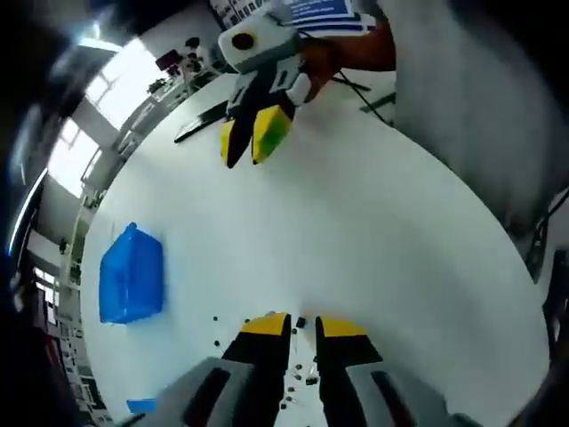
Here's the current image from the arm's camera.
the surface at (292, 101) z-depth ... 0.134 metres
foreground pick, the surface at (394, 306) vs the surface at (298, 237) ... The surface at (394, 306)
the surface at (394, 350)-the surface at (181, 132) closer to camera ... The surface at (394, 350)
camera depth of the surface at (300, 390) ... 0.112 metres
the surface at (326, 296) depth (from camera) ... 0.139 metres
